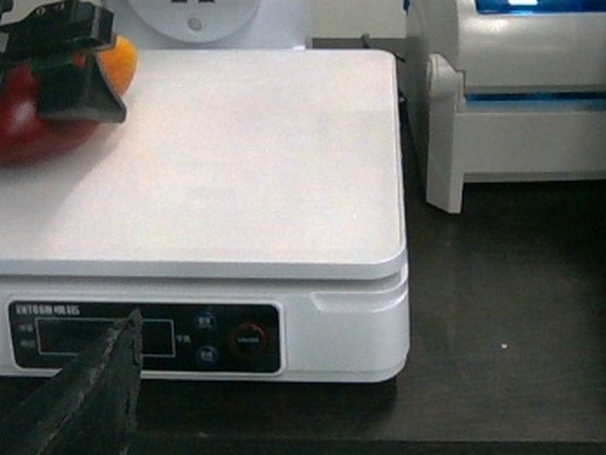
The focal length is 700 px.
[request] Taking depth into account, what's the distance between the dark checkout at pixel [551, 323] and the point at [377, 412] in mm? Leave out the unit.
[reply] 125
[request] Checking: how far is the point at [84, 84] from my camera right now in mm? Leave out the unit.
[reply] 375
[request] For the log: distance between the mango at pixel [21, 120] and the point at [77, 440] in mm? Leave out the unit.
[reply] 330
[request] Find the depth of the mango at pixel [21, 120]. Give it in mm. Leave out the unit.
[reply] 382
[request] Between the point at [440, 243] and the point at [339, 63], how far is it in mm? Leave out the unit.
[reply] 161
